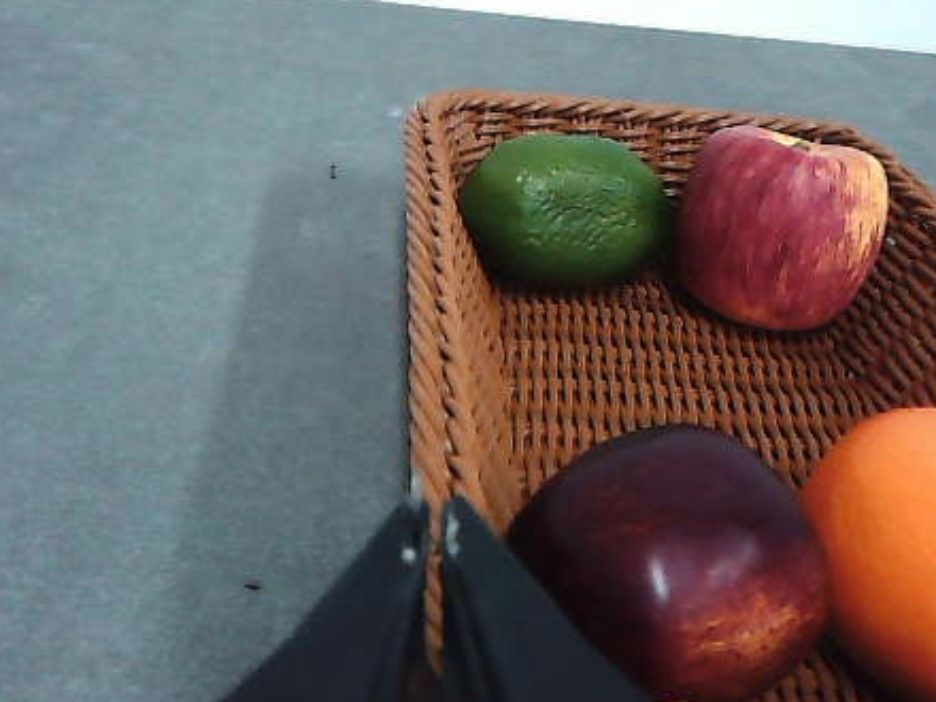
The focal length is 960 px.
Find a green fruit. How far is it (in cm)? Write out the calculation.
Pixel: (564, 211)
Opposite edges: (563, 135), (563, 286)
Apparent span = 286 - 135 = 151 px
True span ≈ 5.6 cm
Distance from the camera = focal length * true span / apparent span = 960 * 5.6 / 151 = 35.6 cm
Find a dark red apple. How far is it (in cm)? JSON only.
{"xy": [681, 558], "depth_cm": 19.1}
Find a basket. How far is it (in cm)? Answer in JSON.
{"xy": [526, 377], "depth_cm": 32.6}
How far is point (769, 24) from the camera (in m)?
0.730
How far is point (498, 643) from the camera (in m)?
0.089
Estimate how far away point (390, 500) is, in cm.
28.8
